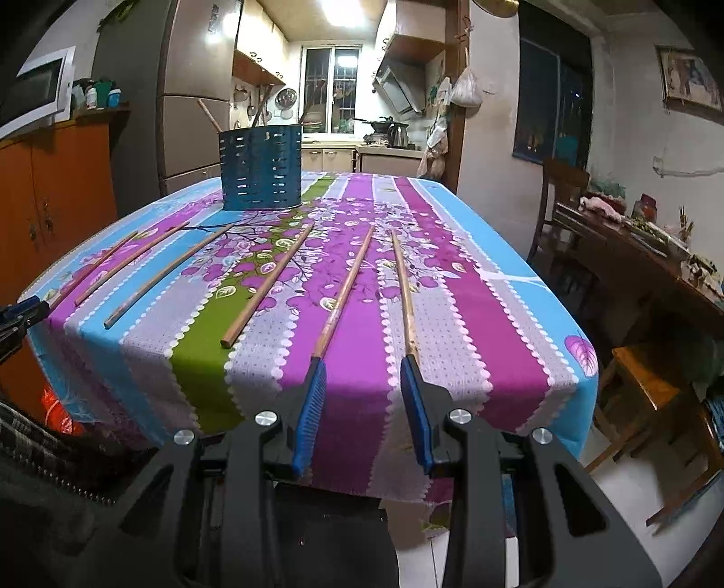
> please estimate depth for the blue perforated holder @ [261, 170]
387 mm
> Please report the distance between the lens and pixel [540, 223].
1604 mm
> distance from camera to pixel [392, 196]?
538 mm
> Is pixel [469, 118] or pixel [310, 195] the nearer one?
pixel [310, 195]
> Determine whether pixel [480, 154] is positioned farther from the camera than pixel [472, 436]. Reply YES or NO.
YES
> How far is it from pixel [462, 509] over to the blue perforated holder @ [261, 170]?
463 mm
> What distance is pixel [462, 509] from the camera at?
47 mm
